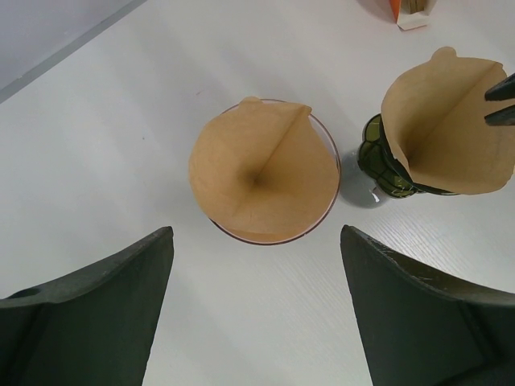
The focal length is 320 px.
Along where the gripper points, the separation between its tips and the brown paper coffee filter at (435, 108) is 16.1 cm.
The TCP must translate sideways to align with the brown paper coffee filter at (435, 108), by 16.3 cm to the right.
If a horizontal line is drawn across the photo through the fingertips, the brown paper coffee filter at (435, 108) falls above it.
